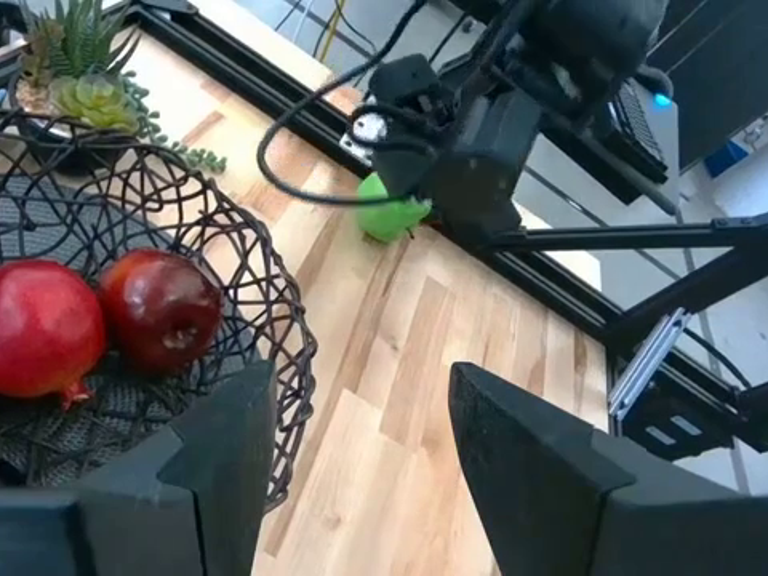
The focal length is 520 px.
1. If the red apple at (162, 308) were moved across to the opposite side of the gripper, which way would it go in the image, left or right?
right
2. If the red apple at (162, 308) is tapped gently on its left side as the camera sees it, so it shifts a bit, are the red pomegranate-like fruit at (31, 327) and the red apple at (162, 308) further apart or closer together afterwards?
further apart
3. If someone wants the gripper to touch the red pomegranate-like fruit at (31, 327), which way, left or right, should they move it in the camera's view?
left
